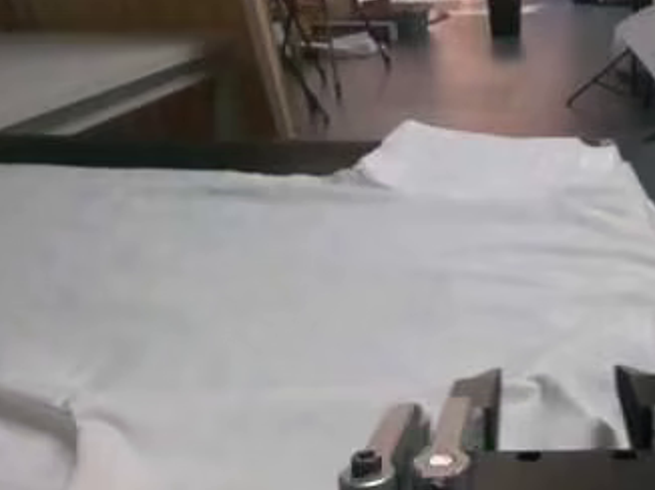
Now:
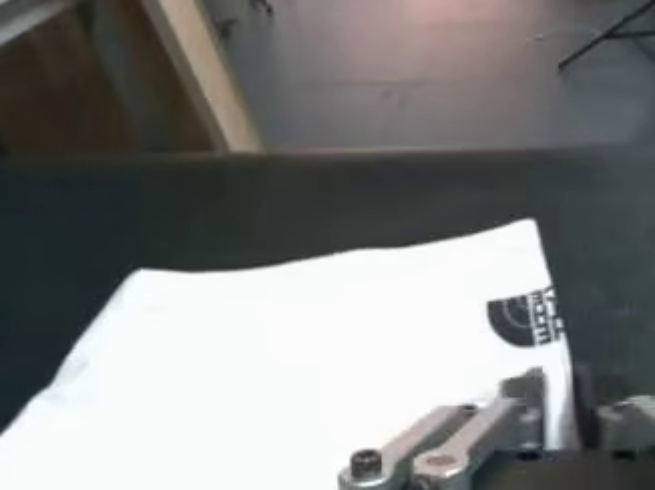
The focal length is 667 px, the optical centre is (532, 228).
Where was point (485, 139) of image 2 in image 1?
hidden
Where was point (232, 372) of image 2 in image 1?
[370, 224]
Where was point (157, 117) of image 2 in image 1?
hidden
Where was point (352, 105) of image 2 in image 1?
hidden
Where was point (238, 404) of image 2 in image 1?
[375, 235]
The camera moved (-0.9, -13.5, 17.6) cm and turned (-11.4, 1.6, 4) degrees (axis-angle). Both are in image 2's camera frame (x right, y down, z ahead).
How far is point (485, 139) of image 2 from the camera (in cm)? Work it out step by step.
In image 1: hidden, so can't triangulate
Estimated depth ≈ 196.3 cm
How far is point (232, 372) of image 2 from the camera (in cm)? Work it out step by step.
In image 1: (370, 224)
Lens distortion: small
Corrected for the turn = (370, 224) rotated by (11.4, -1.6, -4) degrees = (342, 101)
Shift in y = 101 - 372 = -271 px
Pixels from centre = 101 - 228 = -127 px
Depth = (focal length * move down - pixels from centre * move ahead) / shift = (667 * (-13.5) - (-127) * 17.6) / (-271) = (-9004.5 - (-2235.2)) / (-271) = -6769.3 / (-271) = 25.0 cm
